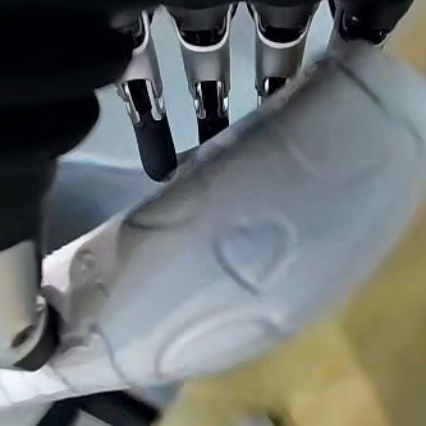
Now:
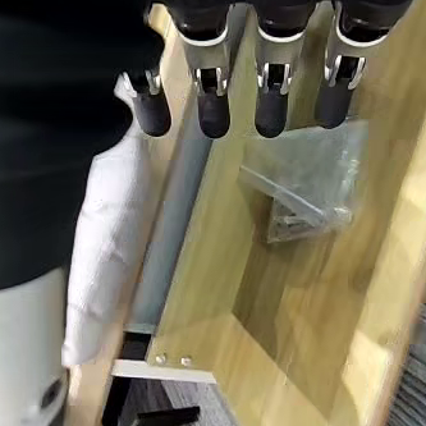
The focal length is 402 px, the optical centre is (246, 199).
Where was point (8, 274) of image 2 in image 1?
on the gripper
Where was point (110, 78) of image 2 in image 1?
on the gripper
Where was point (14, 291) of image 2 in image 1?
on the gripper
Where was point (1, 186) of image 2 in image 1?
on the gripper
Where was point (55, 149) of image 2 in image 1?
on the gripper
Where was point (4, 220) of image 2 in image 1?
on the gripper
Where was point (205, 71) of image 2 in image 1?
on the gripper
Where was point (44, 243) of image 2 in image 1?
on the gripper
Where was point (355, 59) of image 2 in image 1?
on the gripper
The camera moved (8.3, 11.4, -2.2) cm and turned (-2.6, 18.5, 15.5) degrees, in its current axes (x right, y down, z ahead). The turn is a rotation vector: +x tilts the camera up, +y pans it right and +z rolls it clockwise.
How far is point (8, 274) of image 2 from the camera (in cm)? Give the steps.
Same point in image 1: it moves with the camera, so can't triangulate
Depth ≈ 6.9 cm
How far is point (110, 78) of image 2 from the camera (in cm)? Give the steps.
Same point in image 1: it moves with the camera, so can't triangulate
Depth ≈ 5.9 cm
